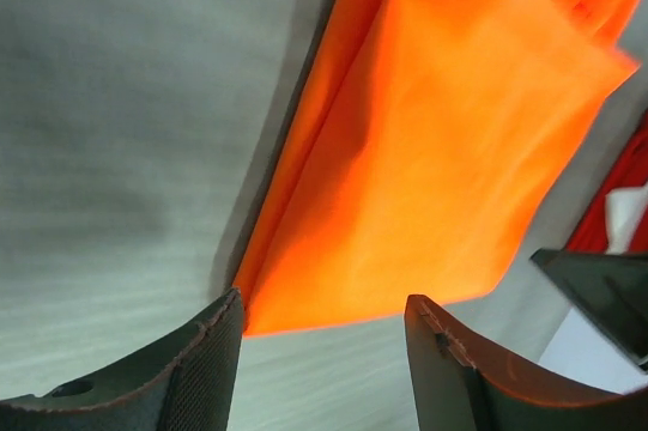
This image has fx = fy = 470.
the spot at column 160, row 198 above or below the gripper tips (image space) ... above
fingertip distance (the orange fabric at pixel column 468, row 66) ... 0.11 meters
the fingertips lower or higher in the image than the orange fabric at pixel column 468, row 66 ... lower
